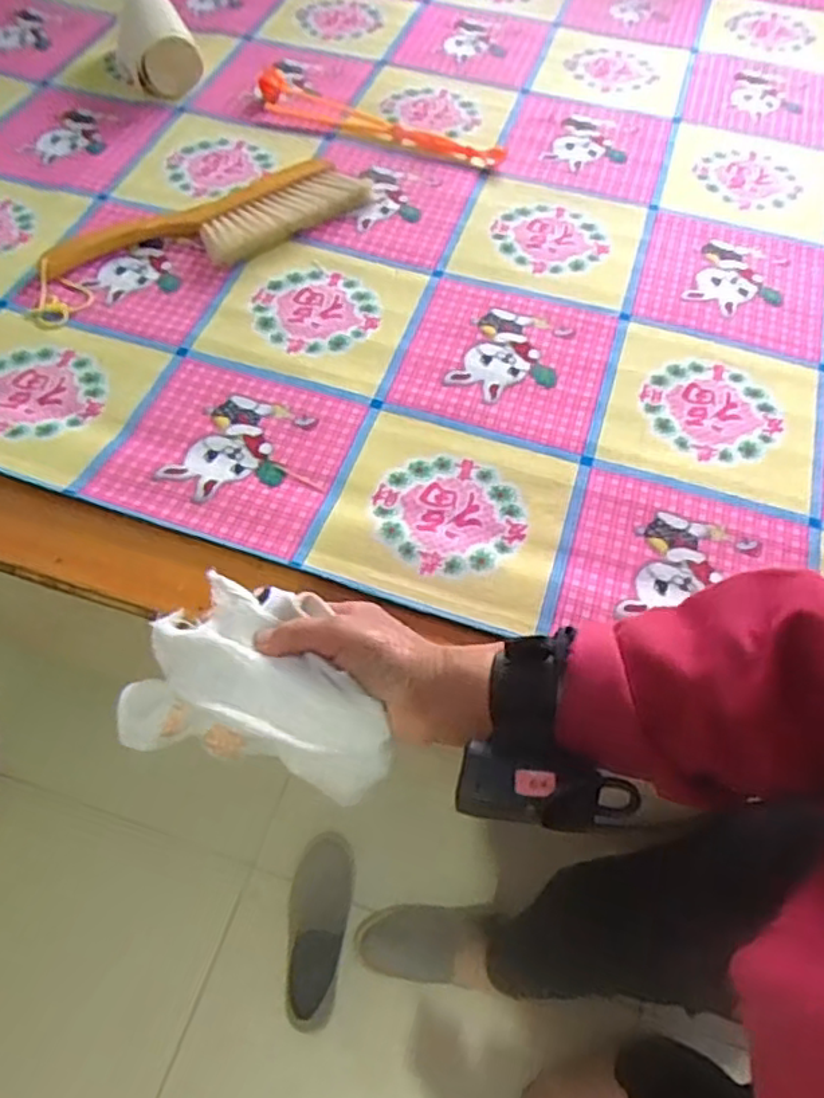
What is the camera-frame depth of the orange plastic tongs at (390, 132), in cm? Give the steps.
Edge pixels: (256, 86), (493, 170)
Real size parallel to the image plane ≈ 32.5 cm
Size in pixels = √((493 - 256)² + (170 - 86)²) = 251 px
Focal length ≈ 750 px
Depth = focal length · real size / size in pixels = 750 · 32.5 / 251 = 97.1 cm
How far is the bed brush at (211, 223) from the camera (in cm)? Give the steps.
Edge pixels: (44, 281), (358, 179)
Real size parallel to the image plane ≈ 37.6 cm
Size in pixels = √((358 - 44)² + (281 - 179)²) = 330 px
Depth = focal length · real size / size in pixels = 750 · 37.6 / 330 = 85.5 cm
